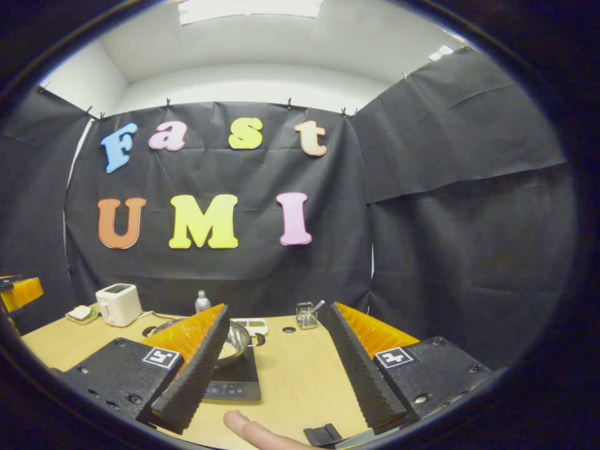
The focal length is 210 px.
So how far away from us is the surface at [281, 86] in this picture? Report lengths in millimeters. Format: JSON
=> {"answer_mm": 1334}
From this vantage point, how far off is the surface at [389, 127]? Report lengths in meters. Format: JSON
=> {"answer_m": 0.958}
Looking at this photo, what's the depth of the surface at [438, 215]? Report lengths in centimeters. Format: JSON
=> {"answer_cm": 71.2}
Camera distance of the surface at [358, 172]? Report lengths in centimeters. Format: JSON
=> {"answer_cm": 124.3}
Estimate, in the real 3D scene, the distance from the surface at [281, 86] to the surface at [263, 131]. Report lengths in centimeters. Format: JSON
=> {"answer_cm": 68.3}
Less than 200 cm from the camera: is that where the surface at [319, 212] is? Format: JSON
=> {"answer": true}
